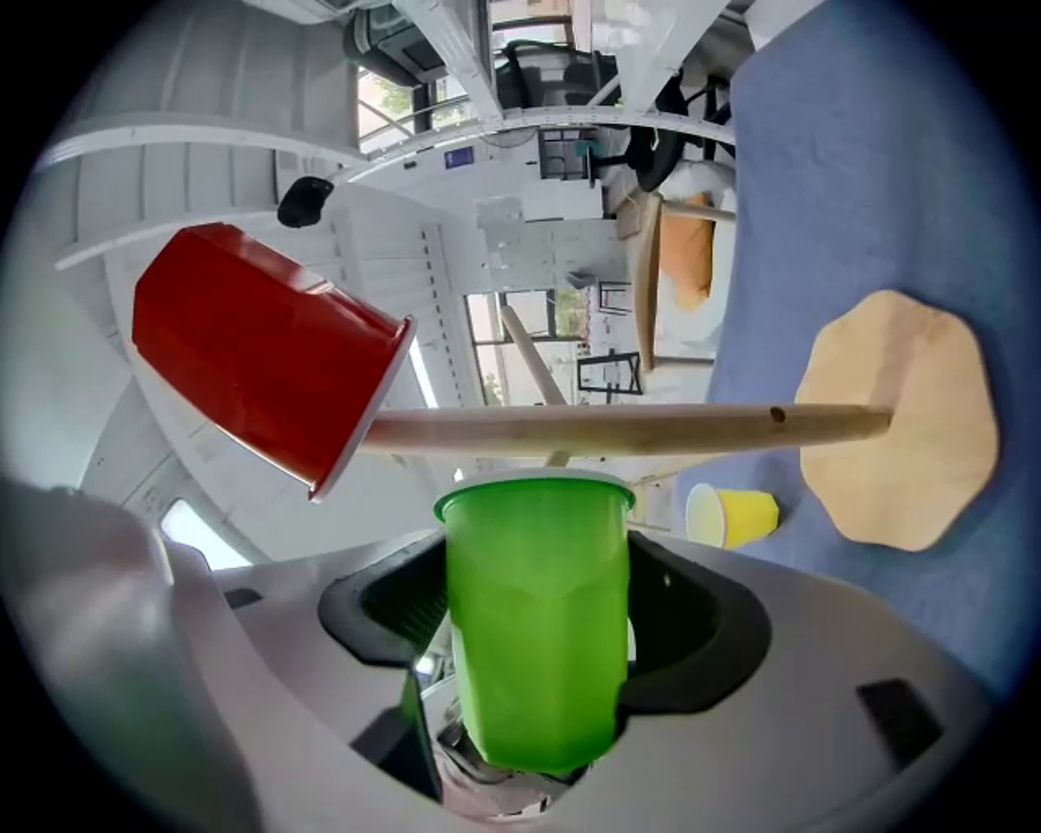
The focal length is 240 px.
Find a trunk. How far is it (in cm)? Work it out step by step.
Pixel: (649, 425)
Endpoints: (628, 405), (629, 455)
Apparent size = sqrt((629 - 628)^2 + (455 - 405)^2) = 50 px
Actual size ≈ 1.9 cm
Depth = focal length * actual size / apparent size = 240 * 1.9 / 50 = 9.1 cm
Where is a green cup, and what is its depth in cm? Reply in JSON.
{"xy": [535, 627], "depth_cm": 6.5}
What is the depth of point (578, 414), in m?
0.089
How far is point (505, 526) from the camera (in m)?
0.077
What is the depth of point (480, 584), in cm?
7.5
